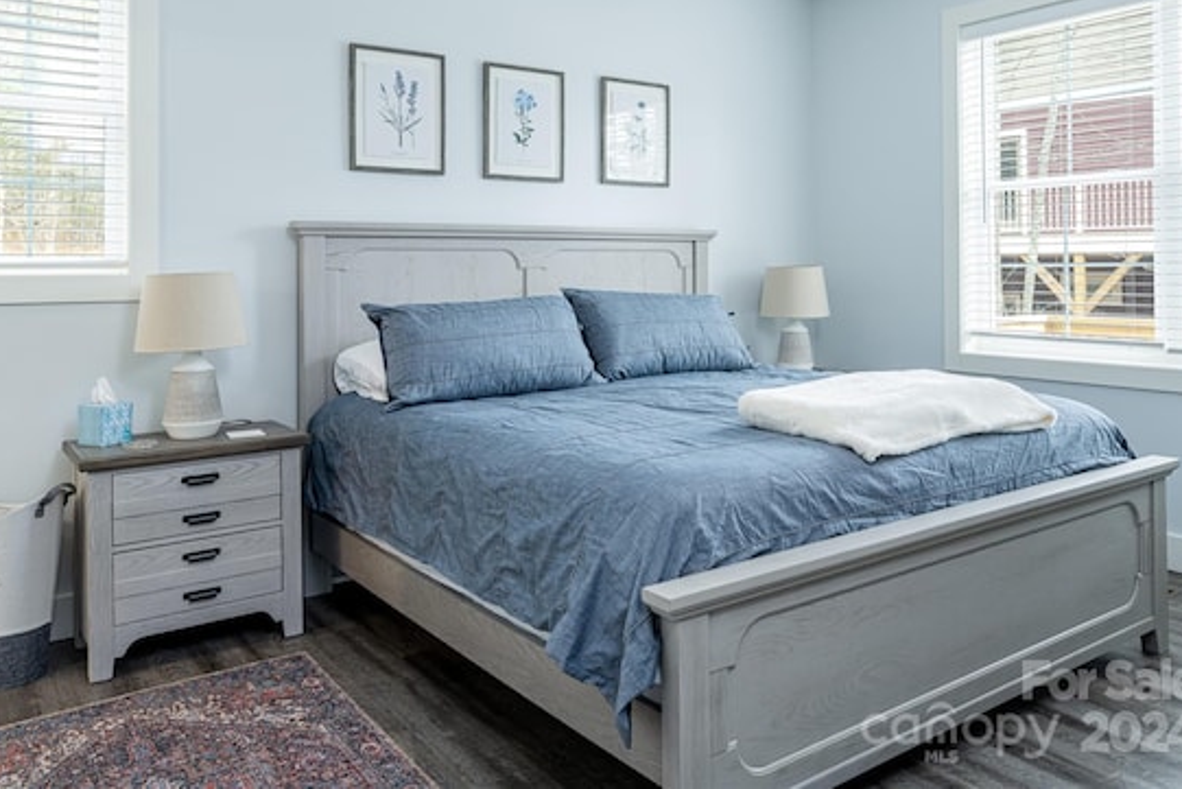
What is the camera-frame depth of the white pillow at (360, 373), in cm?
332.8
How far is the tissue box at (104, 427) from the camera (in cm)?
292.4
